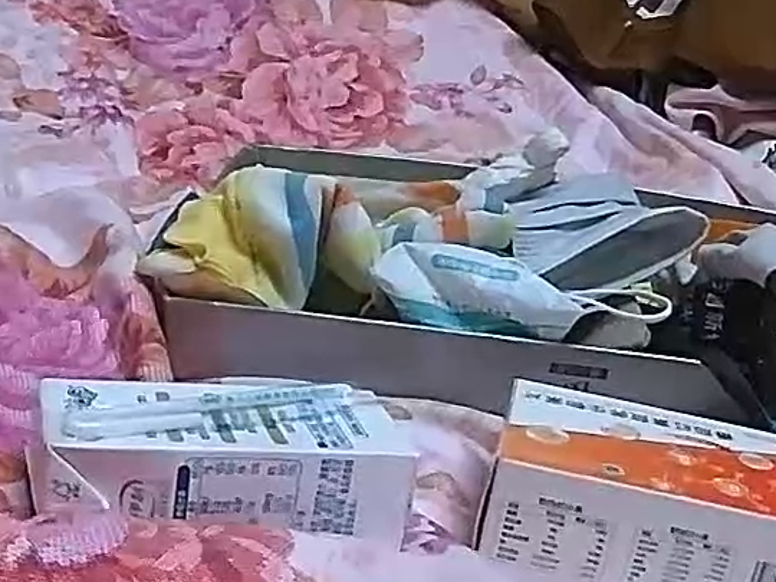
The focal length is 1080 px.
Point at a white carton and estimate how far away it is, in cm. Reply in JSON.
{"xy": [214, 463], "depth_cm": 30.8}
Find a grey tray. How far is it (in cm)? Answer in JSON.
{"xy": [355, 335], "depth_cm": 41.3}
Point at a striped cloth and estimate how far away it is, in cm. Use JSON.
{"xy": [288, 227], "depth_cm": 42.3}
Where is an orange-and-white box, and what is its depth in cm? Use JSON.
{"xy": [677, 509], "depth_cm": 30.4}
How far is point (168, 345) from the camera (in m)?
0.429
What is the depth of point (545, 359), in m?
0.402
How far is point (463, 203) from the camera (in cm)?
42.1
